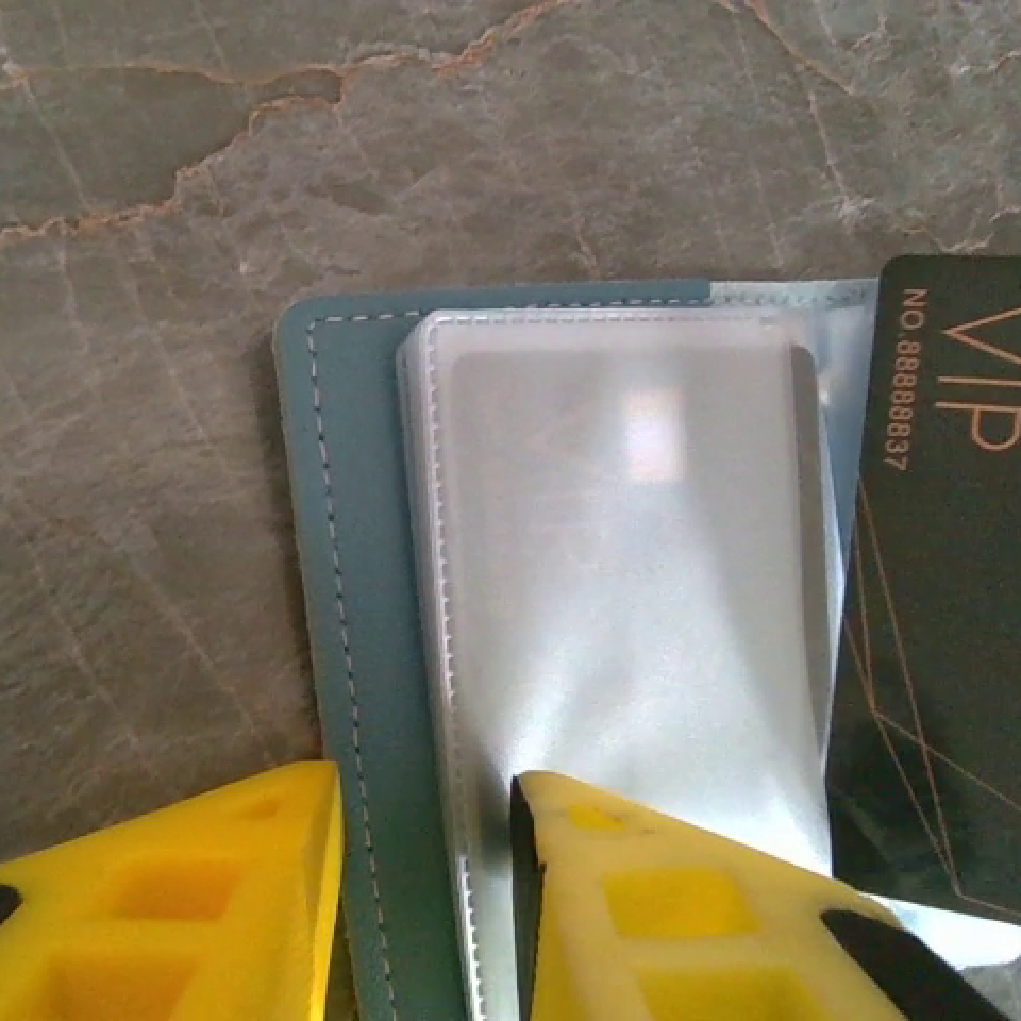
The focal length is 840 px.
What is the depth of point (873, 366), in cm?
11.3
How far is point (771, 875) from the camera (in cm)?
6.7
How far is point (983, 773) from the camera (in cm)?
10.2
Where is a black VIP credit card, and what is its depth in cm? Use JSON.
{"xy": [973, 617], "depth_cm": 10.5}
